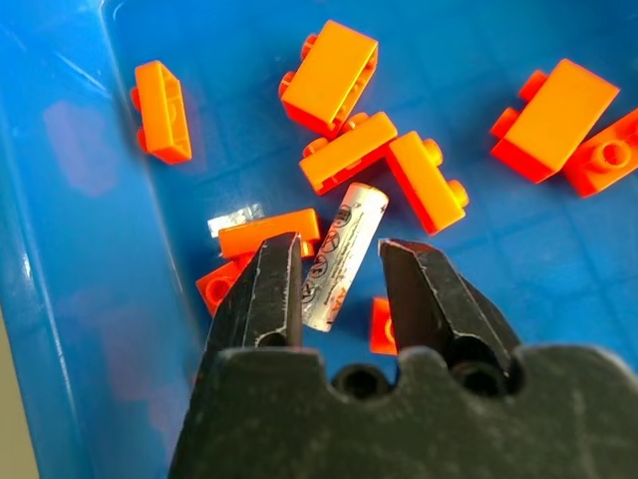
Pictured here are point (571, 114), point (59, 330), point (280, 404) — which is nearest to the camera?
point (280, 404)

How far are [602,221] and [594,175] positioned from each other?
1.7cm

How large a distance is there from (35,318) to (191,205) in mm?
68

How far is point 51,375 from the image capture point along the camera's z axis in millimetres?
75

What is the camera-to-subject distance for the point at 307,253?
0.120 meters

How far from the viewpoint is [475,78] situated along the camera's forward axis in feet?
0.438

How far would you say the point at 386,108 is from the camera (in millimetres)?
135

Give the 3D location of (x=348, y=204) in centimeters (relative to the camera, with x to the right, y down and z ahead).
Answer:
(1.0, -1.1, 12.0)

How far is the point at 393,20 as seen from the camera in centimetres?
13.9

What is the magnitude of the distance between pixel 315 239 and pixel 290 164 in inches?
1.29

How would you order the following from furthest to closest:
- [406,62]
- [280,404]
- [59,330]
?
[406,62]
[59,330]
[280,404]

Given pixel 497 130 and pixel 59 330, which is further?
pixel 497 130

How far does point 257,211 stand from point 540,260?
94mm

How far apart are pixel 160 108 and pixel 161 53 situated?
0.033 meters

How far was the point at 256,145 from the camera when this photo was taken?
0.138m

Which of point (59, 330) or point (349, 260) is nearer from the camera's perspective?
point (59, 330)

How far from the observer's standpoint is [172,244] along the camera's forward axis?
0.135 m

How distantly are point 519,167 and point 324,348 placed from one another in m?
0.085

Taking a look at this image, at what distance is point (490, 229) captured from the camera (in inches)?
5.02

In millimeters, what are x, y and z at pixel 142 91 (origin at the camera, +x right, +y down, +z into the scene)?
(-57, -49, 130)

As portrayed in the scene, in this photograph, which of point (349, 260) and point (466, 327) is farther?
point (349, 260)

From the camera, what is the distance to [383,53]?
13.8 cm

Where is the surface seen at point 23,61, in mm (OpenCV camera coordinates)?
(-75, -46, 101)
